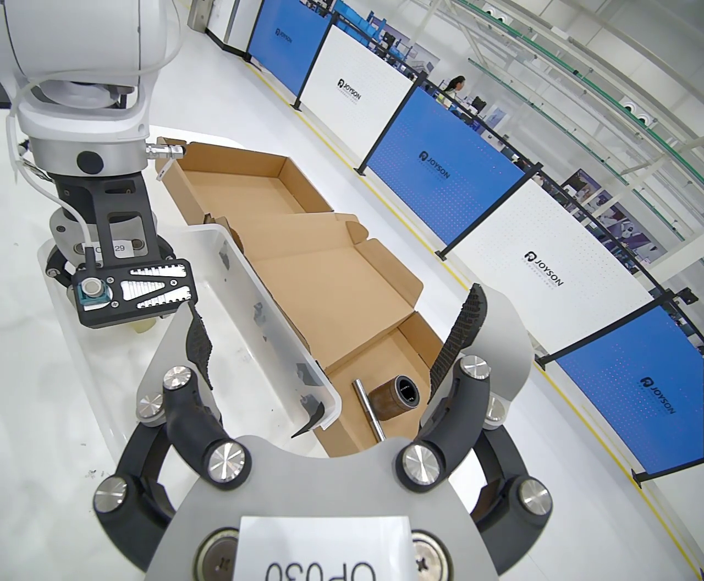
Depth-wise, of the dark cylindrical sleeve seen at column 397, row 393 and the box seen at column 330, row 275, the nearer is the dark cylindrical sleeve.
The tray seen at column 242, row 264 appears at a camera distance of 35.8 cm.
The real-world distance between the tray seen at column 242, row 264 and the rod seen at column 368, row 407 is approximately 28.5 cm.
The z-distance from the camera to the rod seen at column 368, row 407 is 41.5 cm.
Relative to the camera, the spot at pixel column 251, row 316 sits at a depth of 37.2 cm.
